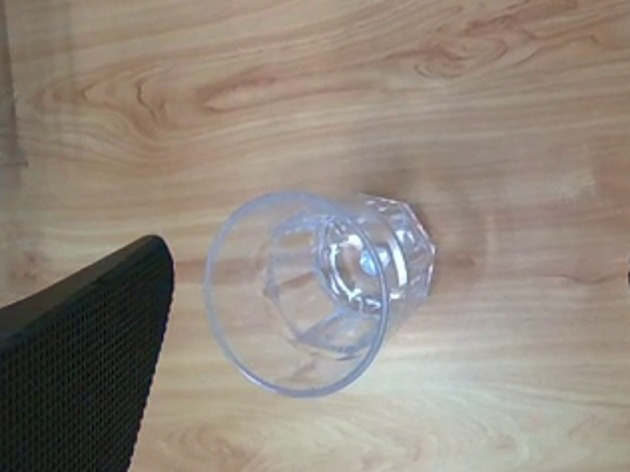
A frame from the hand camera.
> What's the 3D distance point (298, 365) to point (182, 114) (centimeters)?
15.1 centimeters.
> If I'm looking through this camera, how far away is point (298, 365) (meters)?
0.421 meters.
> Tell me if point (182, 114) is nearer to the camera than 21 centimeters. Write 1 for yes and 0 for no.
0
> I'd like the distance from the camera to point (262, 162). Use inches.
16.4 inches.
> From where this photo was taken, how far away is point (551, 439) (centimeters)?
36.8 centimeters.
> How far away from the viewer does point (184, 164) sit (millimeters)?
439 millimeters.
